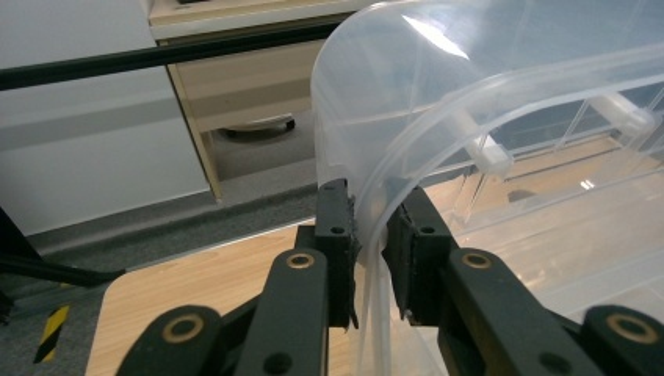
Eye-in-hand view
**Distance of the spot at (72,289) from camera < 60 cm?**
no

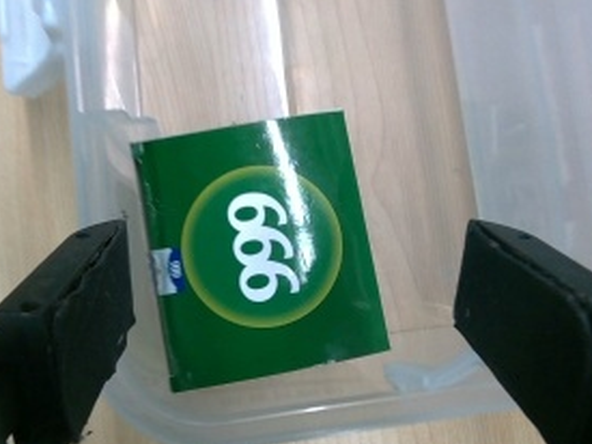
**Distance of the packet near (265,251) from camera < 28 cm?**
yes

